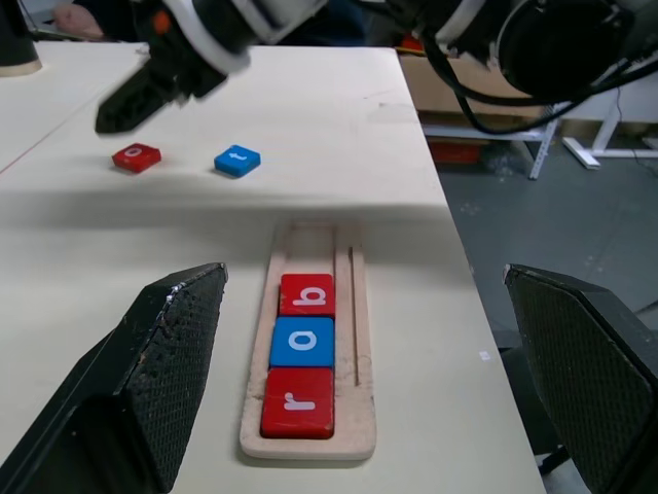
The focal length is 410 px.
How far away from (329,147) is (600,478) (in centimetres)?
36.4

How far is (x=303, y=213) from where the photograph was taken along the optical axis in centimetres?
31.2

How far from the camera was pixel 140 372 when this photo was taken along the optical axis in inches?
2.40

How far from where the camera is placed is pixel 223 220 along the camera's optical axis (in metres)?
0.302

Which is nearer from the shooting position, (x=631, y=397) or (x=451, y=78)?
(x=631, y=397)

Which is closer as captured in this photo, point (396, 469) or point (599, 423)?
point (599, 423)

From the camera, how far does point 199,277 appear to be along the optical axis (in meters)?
0.085

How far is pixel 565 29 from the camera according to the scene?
0.207 m

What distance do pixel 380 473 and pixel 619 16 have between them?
0.245 m

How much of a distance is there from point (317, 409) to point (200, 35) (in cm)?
20.7

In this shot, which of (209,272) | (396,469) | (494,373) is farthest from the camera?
(494,373)

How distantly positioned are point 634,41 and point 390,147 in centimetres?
22.3

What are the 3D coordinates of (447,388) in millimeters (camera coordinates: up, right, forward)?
(-70, 60, 201)

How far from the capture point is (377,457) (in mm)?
174

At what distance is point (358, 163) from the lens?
379 millimetres

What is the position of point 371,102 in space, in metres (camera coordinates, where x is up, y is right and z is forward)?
(0.181, 0.056, 0.502)

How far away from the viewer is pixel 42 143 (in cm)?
39.1

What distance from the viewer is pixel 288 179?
0.351 m

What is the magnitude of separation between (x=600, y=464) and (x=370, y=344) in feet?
0.509

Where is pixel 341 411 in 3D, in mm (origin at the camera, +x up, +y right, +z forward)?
(-74, 7, 184)

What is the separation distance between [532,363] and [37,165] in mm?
417

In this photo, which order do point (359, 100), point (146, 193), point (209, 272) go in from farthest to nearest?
point (359, 100)
point (146, 193)
point (209, 272)

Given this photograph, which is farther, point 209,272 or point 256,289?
point 256,289
